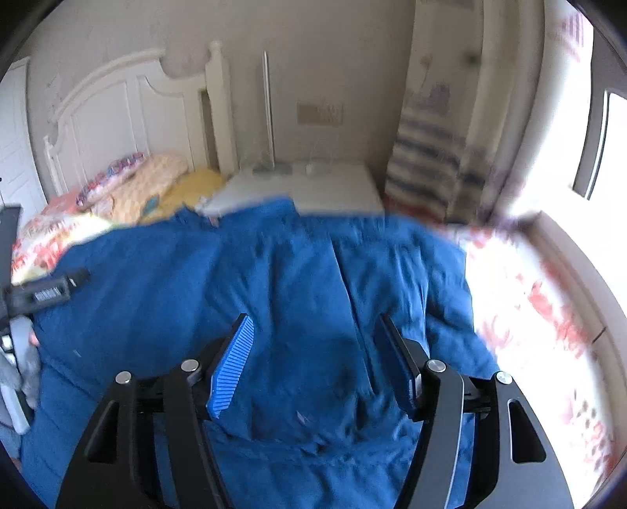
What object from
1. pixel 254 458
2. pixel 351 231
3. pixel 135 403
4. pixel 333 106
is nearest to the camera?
pixel 135 403

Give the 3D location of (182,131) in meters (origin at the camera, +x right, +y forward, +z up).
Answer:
(-0.559, 0.808, 0.541)

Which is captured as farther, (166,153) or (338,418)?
(166,153)

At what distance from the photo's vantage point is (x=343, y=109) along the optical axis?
0.80m

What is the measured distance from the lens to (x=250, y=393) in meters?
0.12

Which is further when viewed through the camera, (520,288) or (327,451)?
(520,288)

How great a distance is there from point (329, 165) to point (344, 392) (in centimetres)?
89.6

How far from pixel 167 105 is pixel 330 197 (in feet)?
2.67

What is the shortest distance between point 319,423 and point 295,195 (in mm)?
659

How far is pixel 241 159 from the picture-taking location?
92.7 cm

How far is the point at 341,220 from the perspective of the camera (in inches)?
9.68

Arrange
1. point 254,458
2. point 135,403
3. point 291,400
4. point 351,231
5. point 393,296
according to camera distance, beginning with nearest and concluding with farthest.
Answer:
point 135,403 < point 254,458 < point 291,400 < point 393,296 < point 351,231

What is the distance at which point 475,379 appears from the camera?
6.9 cm

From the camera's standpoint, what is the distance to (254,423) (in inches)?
4.15

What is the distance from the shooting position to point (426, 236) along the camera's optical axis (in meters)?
0.22

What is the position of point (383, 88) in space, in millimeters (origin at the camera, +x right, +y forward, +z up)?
(262, 731, 655)

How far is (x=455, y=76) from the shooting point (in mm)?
415

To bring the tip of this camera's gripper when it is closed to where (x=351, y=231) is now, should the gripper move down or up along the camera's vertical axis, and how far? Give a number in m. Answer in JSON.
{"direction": "up", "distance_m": 0.063}

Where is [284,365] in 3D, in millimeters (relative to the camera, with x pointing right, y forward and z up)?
(-18, 132, -62)

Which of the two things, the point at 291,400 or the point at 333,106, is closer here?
the point at 291,400

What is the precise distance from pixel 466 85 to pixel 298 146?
0.68 m

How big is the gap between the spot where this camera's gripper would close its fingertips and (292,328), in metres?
0.03

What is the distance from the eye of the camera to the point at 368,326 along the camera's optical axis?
149 millimetres

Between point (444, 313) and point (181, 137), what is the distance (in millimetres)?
1099

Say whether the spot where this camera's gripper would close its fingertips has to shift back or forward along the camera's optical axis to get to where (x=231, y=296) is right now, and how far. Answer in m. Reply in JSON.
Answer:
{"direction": "forward", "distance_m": 0.040}

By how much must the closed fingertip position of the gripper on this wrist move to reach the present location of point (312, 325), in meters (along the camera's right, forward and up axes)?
(-0.003, 0.022, -0.006)

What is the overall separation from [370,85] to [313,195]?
522 millimetres
